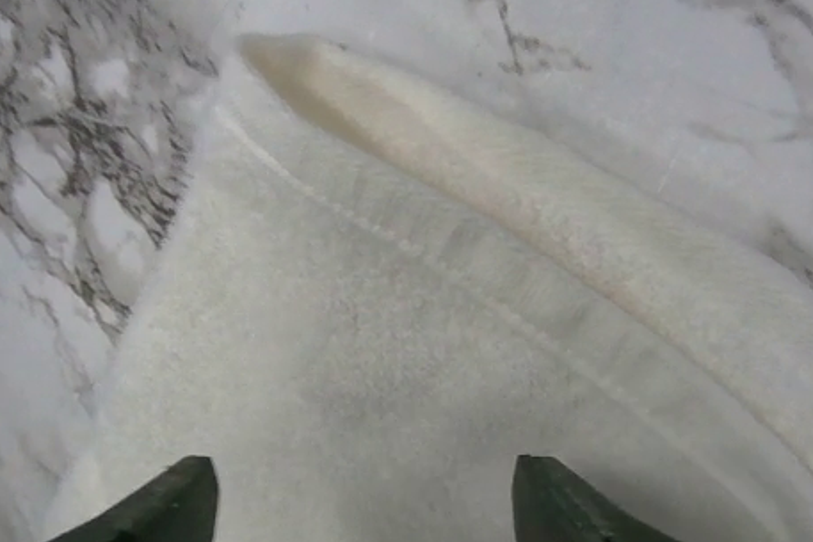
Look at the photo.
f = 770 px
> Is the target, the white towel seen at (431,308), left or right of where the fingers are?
Relative to the end effector, the white towel seen at (431,308) falls on the right.
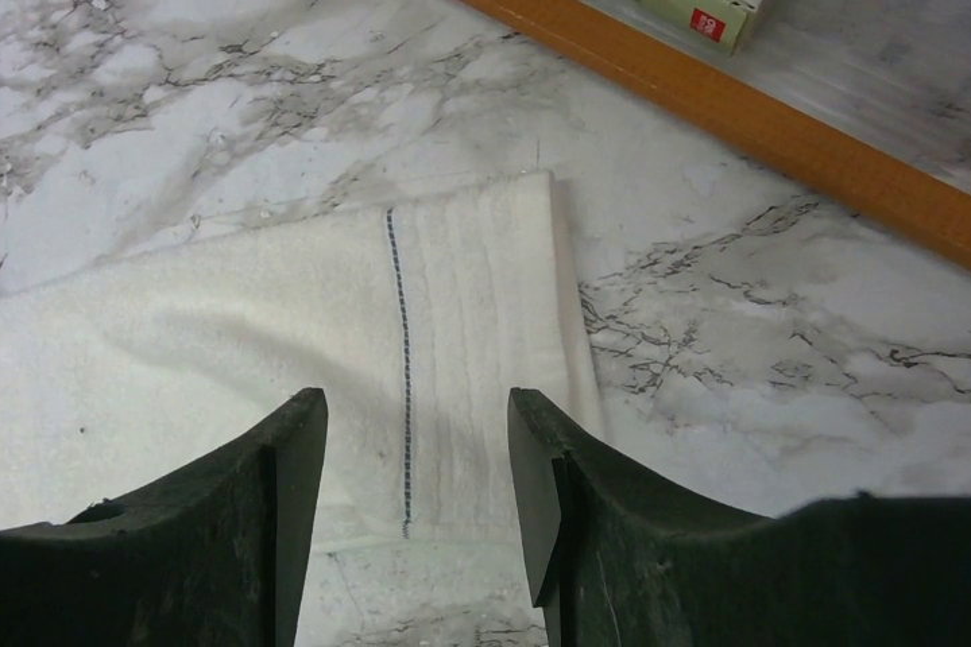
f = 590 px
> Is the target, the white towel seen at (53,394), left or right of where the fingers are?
Relative to the end effector, the white towel seen at (53,394) falls on the left.
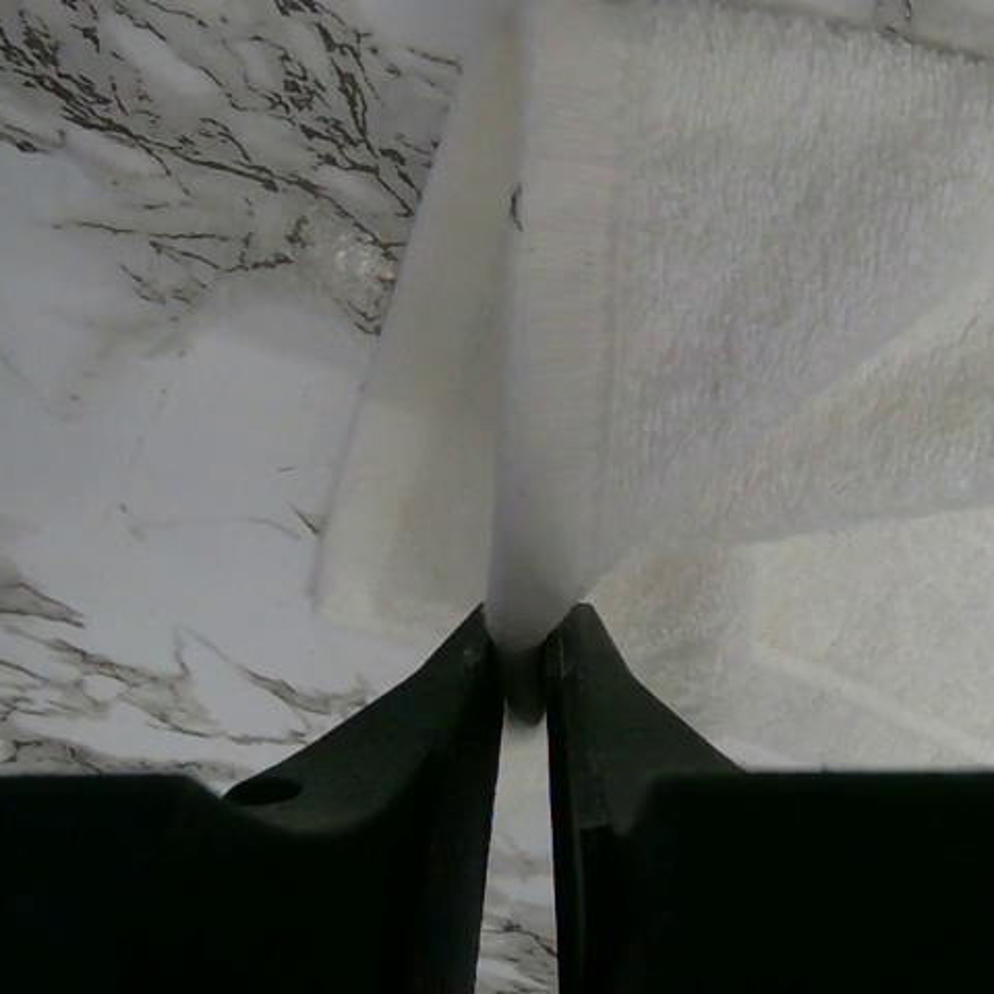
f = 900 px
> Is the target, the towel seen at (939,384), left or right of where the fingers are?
Relative to the end effector, the towel seen at (939,384) falls on the right.
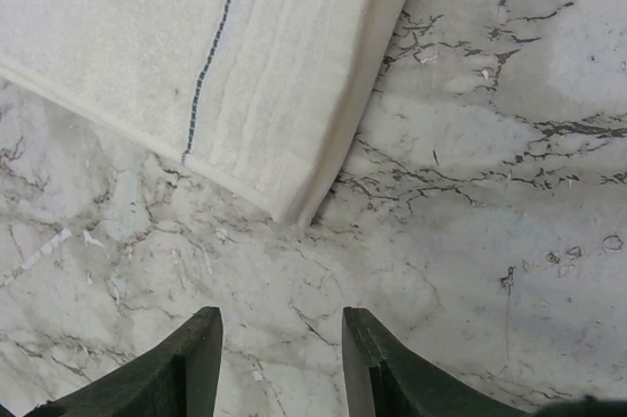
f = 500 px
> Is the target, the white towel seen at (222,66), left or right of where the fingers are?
Relative to the end effector, the white towel seen at (222,66) falls on the left.
